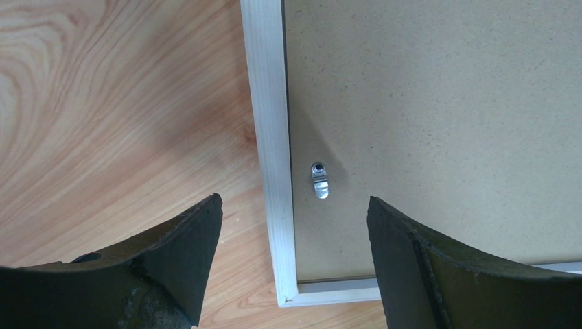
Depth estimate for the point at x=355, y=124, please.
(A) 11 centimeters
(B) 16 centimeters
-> B
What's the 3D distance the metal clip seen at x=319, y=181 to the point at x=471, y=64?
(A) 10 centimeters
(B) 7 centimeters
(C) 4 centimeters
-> A
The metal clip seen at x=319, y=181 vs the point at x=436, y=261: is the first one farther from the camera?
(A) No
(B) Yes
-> B
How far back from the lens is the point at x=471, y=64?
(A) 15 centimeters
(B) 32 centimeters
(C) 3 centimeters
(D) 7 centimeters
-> A
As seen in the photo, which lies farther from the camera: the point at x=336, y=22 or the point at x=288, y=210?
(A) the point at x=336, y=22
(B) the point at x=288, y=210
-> B
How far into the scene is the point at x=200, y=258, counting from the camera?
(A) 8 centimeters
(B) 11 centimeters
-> B
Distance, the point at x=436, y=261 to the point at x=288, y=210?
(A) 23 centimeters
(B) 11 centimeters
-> B
